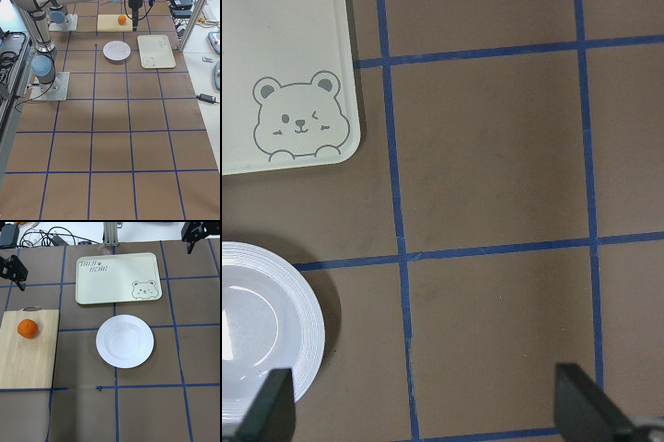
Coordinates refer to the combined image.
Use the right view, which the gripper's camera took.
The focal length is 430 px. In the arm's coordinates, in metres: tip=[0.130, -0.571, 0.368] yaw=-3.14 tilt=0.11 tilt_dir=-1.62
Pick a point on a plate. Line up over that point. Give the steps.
Plate: at (229, 332)
Spot straight below the gripper: (399, 267)
Offset right in the picture ≈ -0.211 m
Offset up in the picture ≈ -0.076 m
Picture right, in the arm's axes = (cos(yaw), sin(yaw)) = (cos(-3.14), sin(-3.14)) = (-1.000, -0.002)
Picture up, in the arm's axes = (-sin(yaw), cos(yaw)) = (0.002, -1.000)
Move = offset right · picture right + offset up · picture up = -0.211 · (-1.000, -0.002) + (-0.076) · (0.002, -1.000) = (0.211, 0.076) m
New position = tip + move = (0.130, -0.571) + (0.211, 0.076) = (0.341, -0.495) m
Length of the move = √(0.211² + 0.076²) = 0.224 m
Lined up already (within 0.02 m)? 0.224 ≥ 0.02, so no
